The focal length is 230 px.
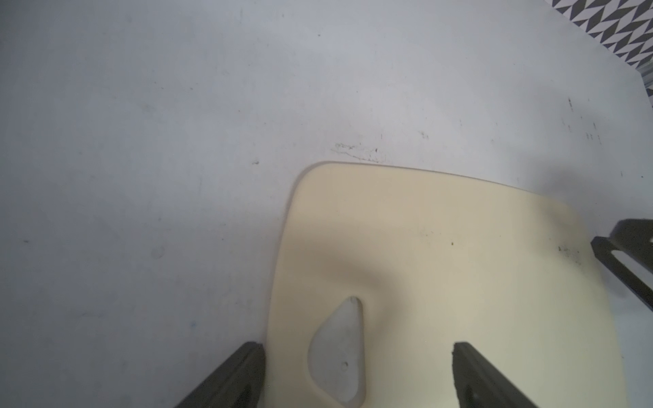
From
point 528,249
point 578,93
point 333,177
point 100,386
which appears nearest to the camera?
point 100,386

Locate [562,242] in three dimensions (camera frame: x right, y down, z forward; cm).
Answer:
(20.1, 2.9, 19.9)

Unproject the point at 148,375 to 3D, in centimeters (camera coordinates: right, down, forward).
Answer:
(-6.8, 5.8, 8.3)

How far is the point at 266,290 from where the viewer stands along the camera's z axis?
10.5 cm

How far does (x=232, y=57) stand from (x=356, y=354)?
158 millimetres

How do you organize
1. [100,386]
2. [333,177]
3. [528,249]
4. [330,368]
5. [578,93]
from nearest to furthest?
[100,386], [330,368], [333,177], [528,249], [578,93]

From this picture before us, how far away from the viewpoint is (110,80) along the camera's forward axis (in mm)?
99

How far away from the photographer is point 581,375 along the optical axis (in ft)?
0.544

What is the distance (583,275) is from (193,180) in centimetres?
30.5

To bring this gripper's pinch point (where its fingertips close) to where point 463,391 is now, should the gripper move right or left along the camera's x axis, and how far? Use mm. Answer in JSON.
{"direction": "right", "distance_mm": 46}

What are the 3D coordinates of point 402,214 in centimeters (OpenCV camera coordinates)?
(4.3, 0.4, 14.0)

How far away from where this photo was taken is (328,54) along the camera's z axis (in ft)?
0.493

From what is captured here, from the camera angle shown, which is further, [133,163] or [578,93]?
[578,93]

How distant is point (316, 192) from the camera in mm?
123

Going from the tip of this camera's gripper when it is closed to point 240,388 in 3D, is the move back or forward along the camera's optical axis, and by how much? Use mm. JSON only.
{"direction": "back", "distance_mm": 23}

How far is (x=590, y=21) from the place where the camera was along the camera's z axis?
381 mm

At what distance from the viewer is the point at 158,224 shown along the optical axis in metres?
0.094

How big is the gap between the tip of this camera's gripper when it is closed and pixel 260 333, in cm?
3.2

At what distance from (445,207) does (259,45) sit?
5.86 inches

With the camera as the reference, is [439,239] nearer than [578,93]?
Yes

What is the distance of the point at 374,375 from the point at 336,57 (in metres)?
0.177

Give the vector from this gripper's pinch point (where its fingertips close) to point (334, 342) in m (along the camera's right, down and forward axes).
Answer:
(0.001, 0.011, 0.016)

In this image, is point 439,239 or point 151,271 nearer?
point 151,271

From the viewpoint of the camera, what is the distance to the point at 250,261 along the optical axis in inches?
4.14

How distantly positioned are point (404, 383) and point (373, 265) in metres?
0.057

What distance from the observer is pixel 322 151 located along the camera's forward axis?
13.2 cm

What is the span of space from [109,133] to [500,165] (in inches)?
10.27
